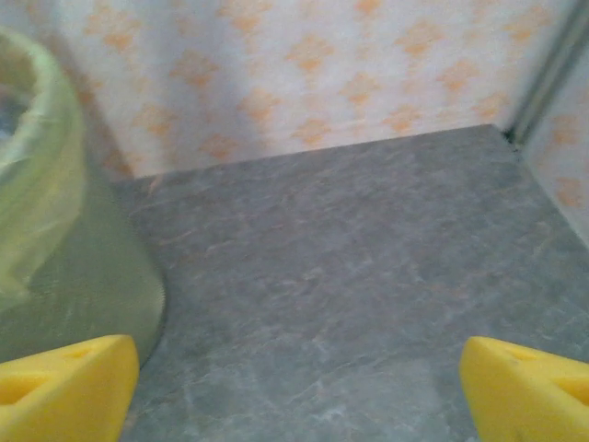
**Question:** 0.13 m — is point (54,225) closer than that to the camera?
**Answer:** No.

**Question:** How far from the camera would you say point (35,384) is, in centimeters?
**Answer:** 7.0

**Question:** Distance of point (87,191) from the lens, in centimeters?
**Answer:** 25.5

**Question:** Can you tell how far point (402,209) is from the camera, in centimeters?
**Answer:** 49.6

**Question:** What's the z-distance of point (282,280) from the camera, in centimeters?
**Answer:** 44.3

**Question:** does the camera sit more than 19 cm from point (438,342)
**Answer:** Yes.

